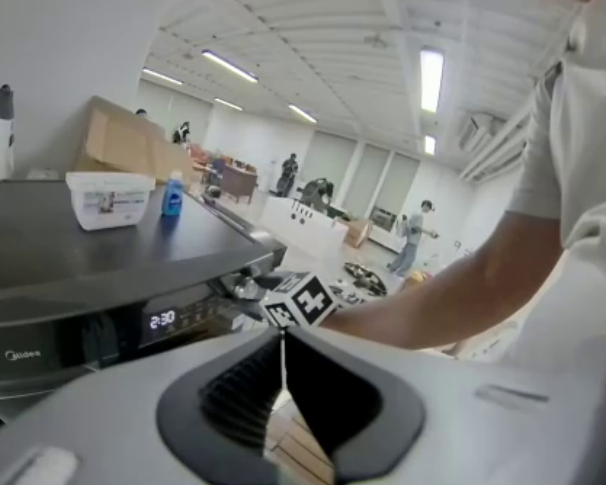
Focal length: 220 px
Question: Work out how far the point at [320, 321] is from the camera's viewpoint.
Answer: 0.314 meters

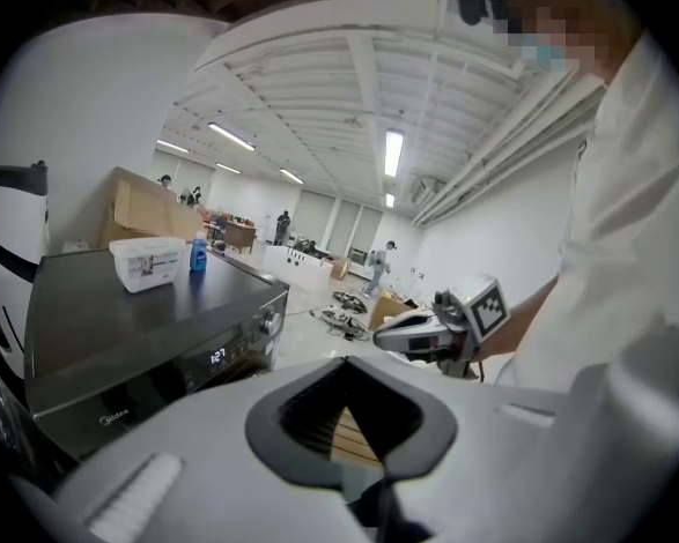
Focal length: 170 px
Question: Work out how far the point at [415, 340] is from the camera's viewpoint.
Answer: 0.209 meters

